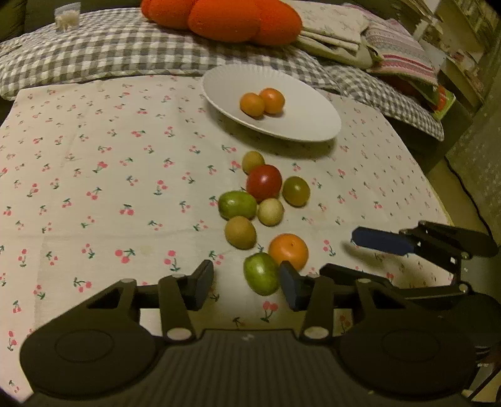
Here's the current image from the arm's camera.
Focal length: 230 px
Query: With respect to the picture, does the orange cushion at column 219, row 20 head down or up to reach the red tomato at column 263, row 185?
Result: Down.
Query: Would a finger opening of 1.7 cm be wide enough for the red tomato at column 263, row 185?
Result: Nope.
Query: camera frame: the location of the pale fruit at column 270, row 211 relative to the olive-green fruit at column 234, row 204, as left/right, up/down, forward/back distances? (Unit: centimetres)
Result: Right: 3.3 cm, down: 0.6 cm, forward: 1.2 cm.
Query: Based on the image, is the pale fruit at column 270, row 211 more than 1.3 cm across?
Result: Yep.
